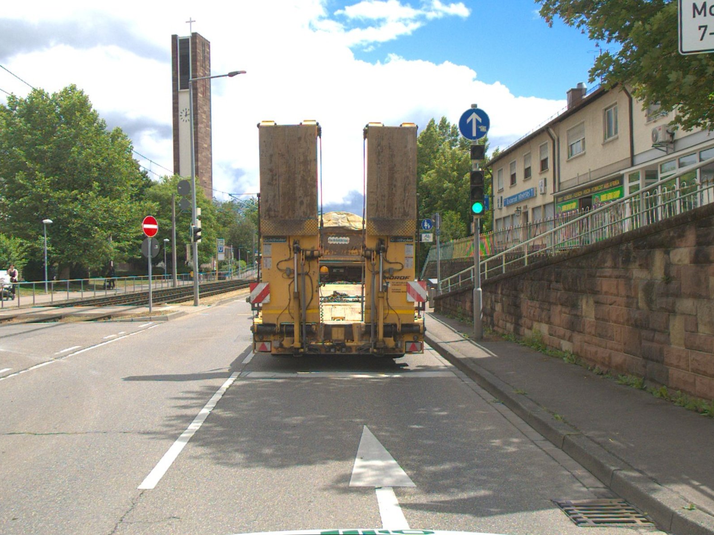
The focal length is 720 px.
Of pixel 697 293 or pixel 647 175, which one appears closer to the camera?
pixel 697 293

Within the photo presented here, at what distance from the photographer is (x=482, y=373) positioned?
380 inches

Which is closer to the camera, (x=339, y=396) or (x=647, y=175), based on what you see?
(x=339, y=396)

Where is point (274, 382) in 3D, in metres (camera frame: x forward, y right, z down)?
(9.55, -1.10, 1.46)

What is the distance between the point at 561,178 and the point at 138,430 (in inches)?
1222

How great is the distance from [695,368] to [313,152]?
5437 mm

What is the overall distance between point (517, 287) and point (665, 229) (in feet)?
18.4

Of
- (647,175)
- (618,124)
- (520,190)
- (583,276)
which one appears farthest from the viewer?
(520,190)

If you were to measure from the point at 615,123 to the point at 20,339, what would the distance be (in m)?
23.1

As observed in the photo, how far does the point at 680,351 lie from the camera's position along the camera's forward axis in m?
7.25

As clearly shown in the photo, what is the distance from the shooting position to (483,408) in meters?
7.83

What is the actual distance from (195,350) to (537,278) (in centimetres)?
618

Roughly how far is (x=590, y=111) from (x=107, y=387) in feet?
87.2

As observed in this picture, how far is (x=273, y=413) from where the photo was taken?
7.48 meters

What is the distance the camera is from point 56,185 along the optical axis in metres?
47.6

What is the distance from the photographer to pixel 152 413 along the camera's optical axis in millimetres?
7490

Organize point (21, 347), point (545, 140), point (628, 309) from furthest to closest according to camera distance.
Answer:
point (545, 140), point (21, 347), point (628, 309)

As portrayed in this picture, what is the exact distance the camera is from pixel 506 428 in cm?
693

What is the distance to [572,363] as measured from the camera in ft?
32.4

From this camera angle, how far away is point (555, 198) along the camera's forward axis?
3483cm

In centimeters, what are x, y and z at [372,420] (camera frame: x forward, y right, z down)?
(718, 15, 145)

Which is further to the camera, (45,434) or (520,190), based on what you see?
(520,190)

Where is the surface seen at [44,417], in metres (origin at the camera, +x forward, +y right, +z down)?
(7.26, -3.18, 1.45)
